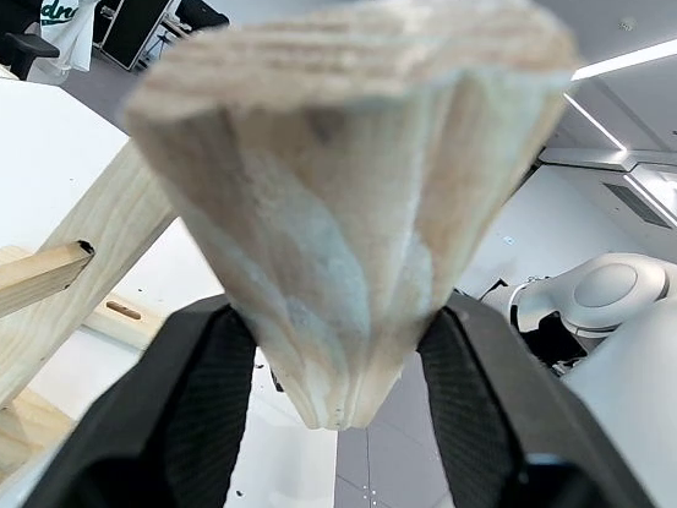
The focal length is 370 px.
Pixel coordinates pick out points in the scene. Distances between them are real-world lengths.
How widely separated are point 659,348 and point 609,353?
27 millimetres

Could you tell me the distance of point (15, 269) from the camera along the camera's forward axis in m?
0.149

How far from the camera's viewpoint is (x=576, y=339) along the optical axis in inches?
11.35

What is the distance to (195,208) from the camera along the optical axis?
0.057m

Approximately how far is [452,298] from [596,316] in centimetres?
25.8

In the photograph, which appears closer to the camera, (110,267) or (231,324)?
(231,324)

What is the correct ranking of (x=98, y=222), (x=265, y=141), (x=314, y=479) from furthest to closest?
(x=314, y=479) > (x=98, y=222) > (x=265, y=141)

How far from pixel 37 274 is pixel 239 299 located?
0.137 m

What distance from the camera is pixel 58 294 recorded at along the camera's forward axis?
0.198 meters

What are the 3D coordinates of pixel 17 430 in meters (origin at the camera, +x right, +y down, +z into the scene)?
(-0.190, 0.104, 0.211)

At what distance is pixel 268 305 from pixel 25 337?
0.216m

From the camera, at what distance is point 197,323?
69mm

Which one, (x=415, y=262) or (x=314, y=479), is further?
(x=314, y=479)

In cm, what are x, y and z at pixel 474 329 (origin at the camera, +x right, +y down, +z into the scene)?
(2.5, 1.4, 6.8)

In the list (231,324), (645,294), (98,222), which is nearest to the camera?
(231,324)

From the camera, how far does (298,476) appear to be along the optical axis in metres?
0.335

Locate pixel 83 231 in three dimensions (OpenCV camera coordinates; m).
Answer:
(-0.130, -0.011, 0.189)

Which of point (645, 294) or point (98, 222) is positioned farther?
point (645, 294)

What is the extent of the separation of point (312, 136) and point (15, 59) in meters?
1.585

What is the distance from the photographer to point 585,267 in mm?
300

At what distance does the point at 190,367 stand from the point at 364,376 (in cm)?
4.6

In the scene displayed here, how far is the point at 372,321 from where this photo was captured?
72 mm

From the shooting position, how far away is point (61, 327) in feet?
0.663
